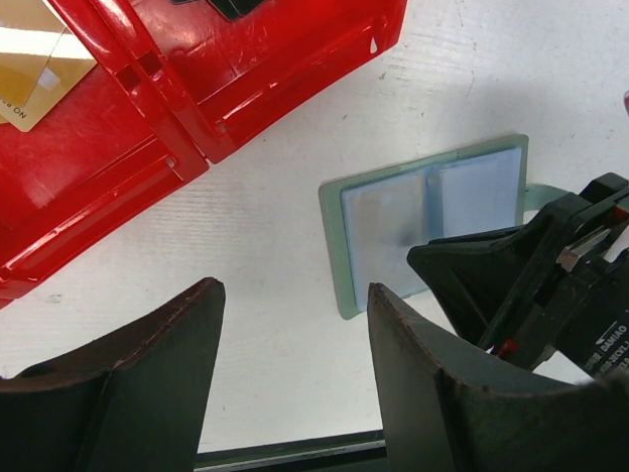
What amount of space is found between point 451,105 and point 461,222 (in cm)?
8.4

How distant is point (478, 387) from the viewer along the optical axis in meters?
0.061

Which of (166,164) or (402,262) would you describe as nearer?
(166,164)

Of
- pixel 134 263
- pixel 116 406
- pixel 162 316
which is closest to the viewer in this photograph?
pixel 116 406

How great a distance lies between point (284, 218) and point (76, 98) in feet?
0.442

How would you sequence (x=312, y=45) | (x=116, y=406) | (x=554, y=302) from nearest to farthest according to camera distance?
(x=116, y=406)
(x=554, y=302)
(x=312, y=45)

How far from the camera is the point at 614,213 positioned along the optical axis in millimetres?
192

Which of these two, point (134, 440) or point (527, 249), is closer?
point (134, 440)

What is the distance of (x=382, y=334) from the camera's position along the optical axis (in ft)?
0.378

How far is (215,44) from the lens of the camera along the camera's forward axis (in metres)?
0.231

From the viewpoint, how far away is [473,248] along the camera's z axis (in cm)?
24.1

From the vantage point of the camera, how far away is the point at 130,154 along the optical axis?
0.766 ft

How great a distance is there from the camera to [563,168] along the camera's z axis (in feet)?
1.123

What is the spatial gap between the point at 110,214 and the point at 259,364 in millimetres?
164

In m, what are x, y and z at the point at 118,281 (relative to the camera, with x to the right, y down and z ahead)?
(-0.121, 0.028, 0.266)

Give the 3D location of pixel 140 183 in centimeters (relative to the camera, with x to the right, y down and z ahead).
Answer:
(-8.2, -2.5, 20.5)

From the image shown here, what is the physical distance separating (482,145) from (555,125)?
0.213 ft

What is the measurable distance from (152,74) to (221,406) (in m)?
0.250

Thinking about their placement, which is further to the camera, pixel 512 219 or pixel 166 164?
pixel 512 219

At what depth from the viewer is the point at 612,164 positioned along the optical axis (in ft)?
1.168

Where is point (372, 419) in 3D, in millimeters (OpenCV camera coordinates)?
(50, 160, 378)

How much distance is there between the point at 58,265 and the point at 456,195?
0.825 feet

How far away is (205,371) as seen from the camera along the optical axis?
0.127m
